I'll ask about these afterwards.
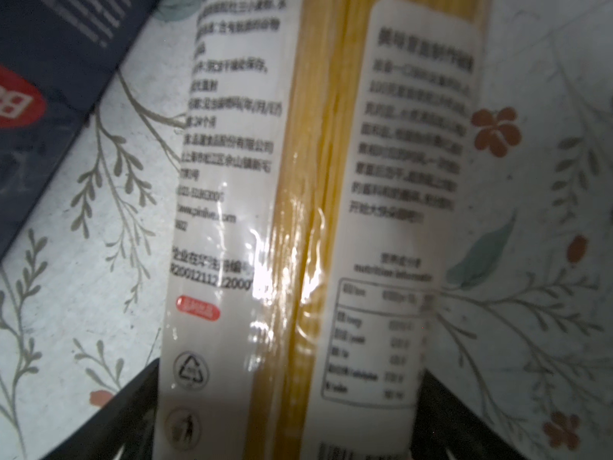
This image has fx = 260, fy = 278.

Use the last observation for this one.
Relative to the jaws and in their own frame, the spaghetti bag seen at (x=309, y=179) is 0.007 meters to the right, 0.069 meters up and 0.002 meters back.
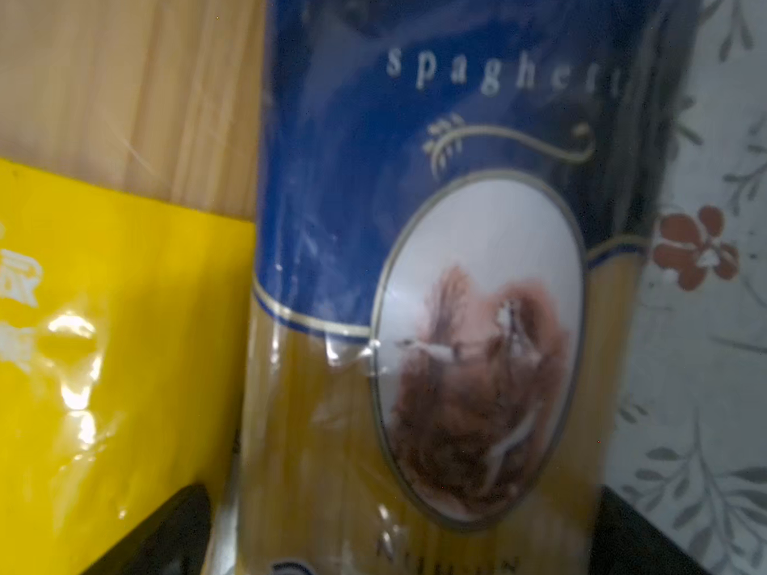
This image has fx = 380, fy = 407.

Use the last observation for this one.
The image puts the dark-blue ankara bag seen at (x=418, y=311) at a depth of 0.063 meters.
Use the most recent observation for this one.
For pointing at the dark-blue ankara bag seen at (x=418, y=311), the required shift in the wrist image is up.
